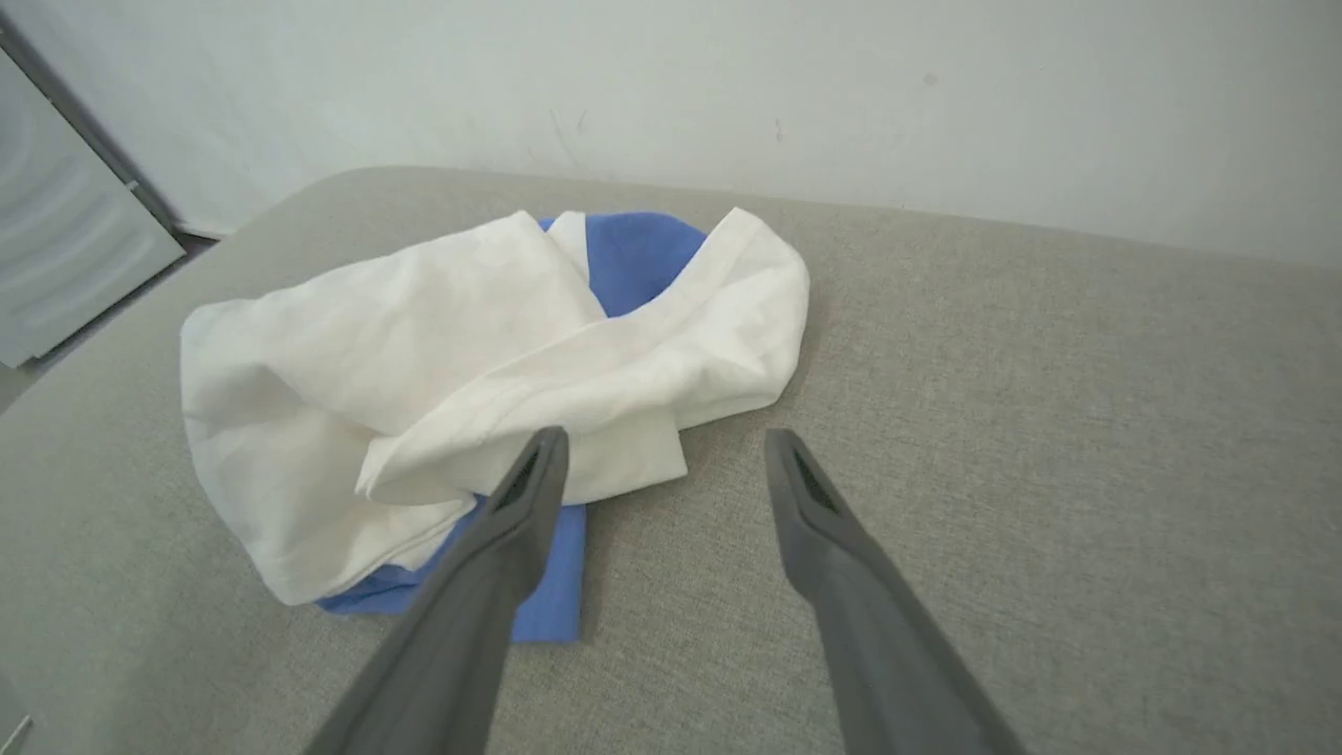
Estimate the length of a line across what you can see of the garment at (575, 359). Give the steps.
Actual size ≈ 24.7 cm
Edges: (197, 472), (807, 291)
Size in the image = √((807 - 197)² + (472 - 291)²) = 636 px
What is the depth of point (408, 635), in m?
0.063
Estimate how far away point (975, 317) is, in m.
0.261
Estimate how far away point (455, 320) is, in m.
0.189
